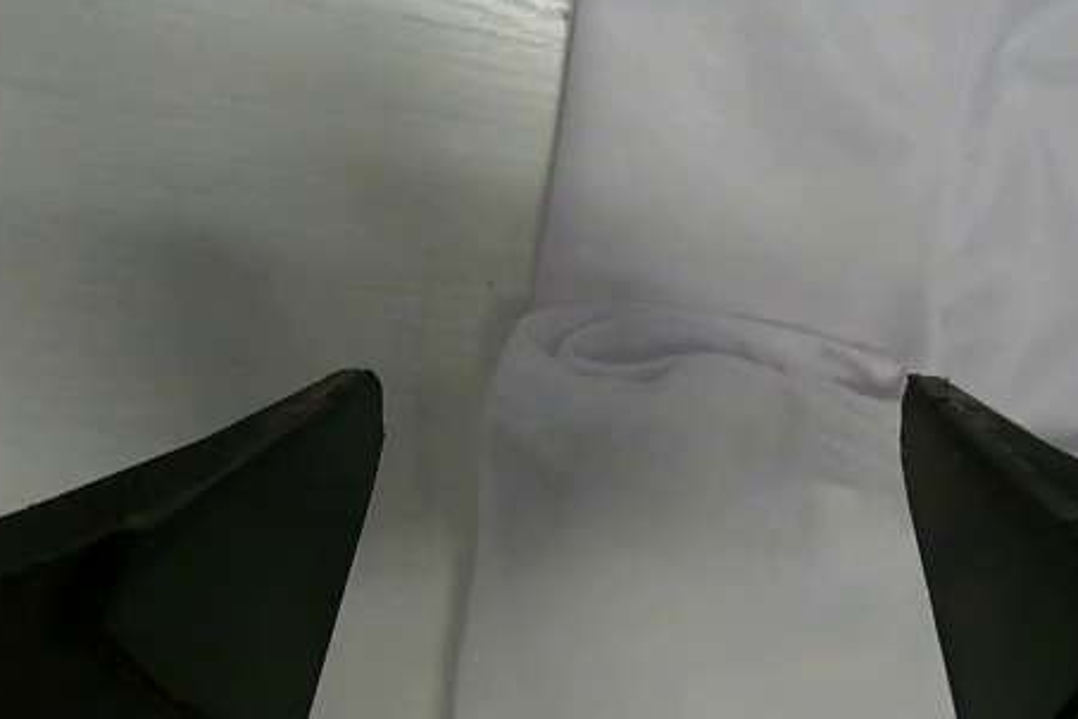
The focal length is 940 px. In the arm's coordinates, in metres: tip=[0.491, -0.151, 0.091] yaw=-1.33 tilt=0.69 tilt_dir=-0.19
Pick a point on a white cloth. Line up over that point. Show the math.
White cloth: at (986, 20)
Spot straight below the gripper: (544, 282)
Error right in the picture ≈ 0.111 m
Error up in the picture ≈ 0.059 m
Picture right, in the arm's axes = (cos(yaw), sin(yaw)) = (cos(-1.33), sin(-1.33)) = (0.238, -0.971)
Picture up, in the arm's axes = (-sin(yaw), cos(yaw)) = (0.971, 0.238)
Move = error right × picture right + error up × picture up = 0.111 × (0.238, -0.971) + 0.059 × (0.971, 0.238) = (0.084, -0.094) m
Target = tip + move = (0.491, -0.151) + (0.084, -0.094) = (0.575, -0.245) m
Length of the move = √(0.084² + (-0.094)²) = 0.126 m
Already lined up (within 0.02 m)? 0.126 ≥ 0.02, so no
